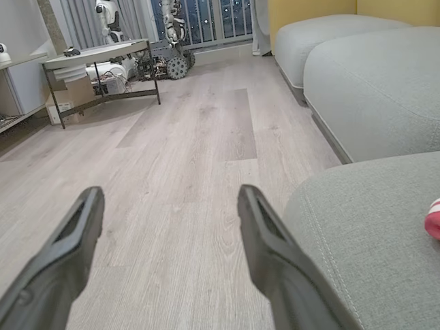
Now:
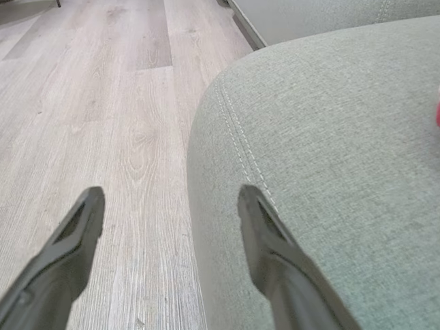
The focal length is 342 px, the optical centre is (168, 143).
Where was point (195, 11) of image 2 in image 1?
[277, 111]
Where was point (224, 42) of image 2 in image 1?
[305, 140]
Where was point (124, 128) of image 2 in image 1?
[216, 211]
